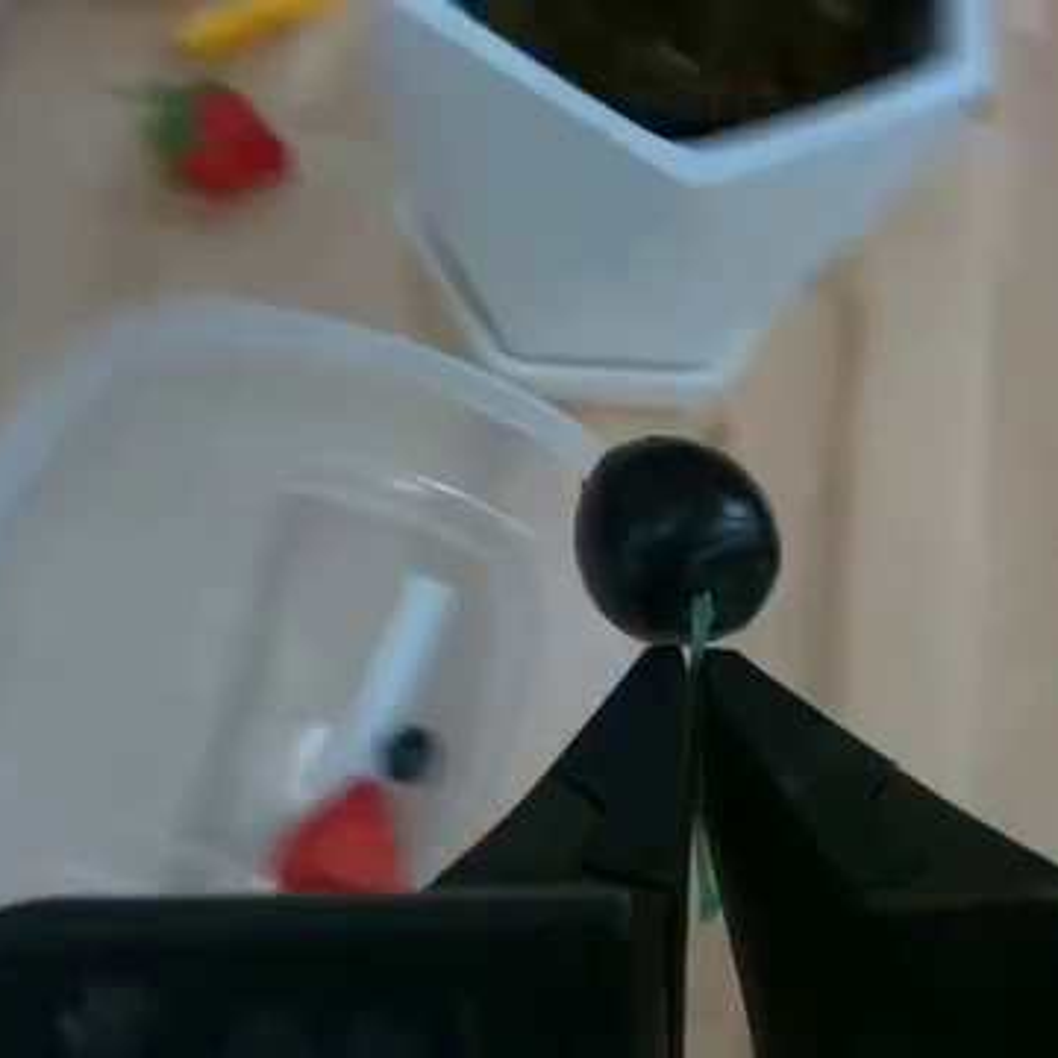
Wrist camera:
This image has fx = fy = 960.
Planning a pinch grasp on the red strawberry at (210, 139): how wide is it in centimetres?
3.4 cm

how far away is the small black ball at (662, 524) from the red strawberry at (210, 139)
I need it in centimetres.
26.0 cm

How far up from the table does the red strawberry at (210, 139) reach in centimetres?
2.4 cm

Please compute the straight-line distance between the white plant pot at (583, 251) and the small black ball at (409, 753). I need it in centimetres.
14.1 cm

